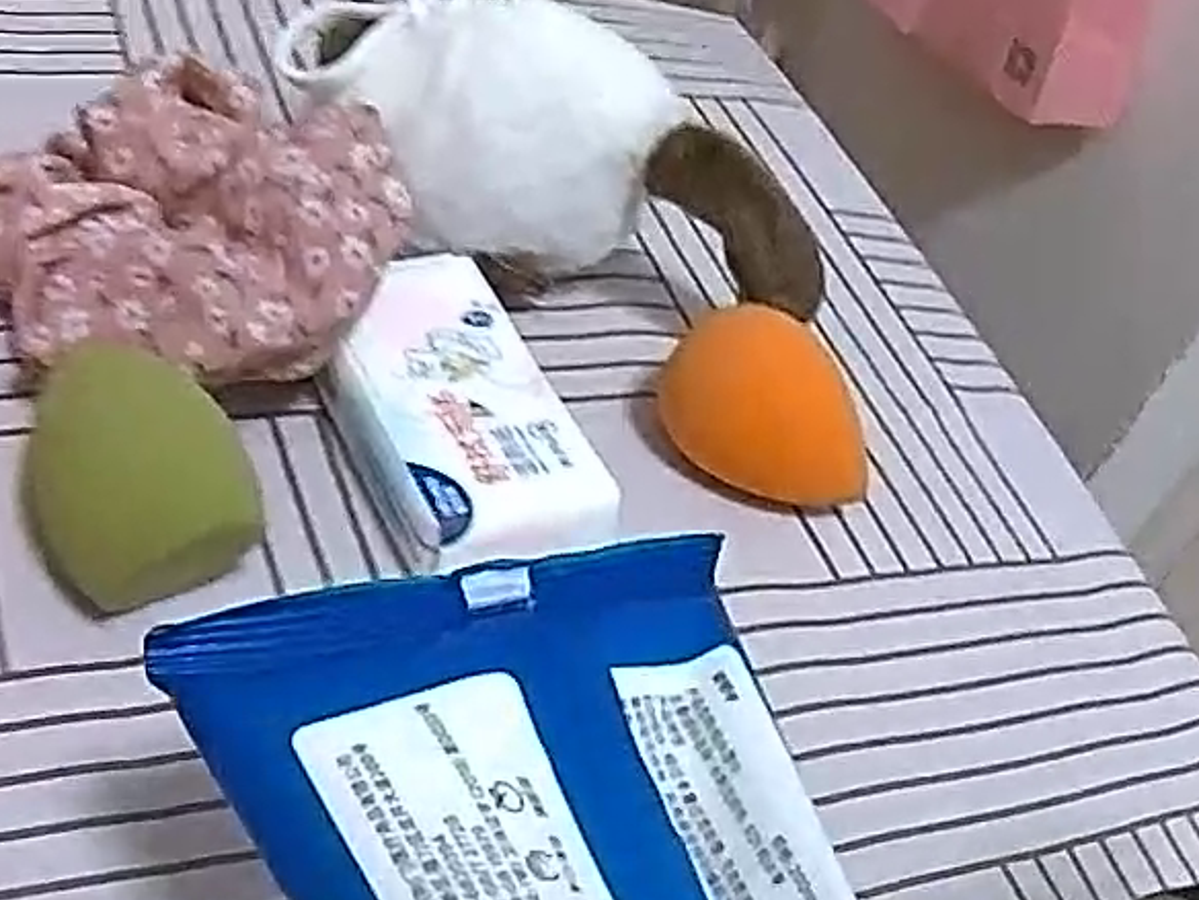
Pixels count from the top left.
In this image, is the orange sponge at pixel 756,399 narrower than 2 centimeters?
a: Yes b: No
b
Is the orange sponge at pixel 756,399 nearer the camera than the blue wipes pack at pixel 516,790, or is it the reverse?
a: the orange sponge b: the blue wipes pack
b
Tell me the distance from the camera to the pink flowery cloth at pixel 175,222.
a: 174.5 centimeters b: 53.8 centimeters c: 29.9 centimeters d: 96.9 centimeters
c
